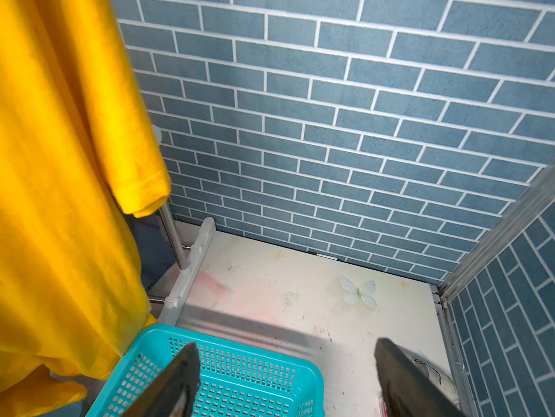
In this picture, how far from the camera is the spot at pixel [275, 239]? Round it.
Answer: ~76 cm
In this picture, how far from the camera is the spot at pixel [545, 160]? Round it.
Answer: ~43 cm
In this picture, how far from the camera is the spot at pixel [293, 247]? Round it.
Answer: ~76 cm
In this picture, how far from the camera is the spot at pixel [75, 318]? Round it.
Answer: ~34 cm
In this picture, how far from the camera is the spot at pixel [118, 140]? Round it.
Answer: ~24 cm
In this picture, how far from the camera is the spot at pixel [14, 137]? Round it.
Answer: ~20 cm
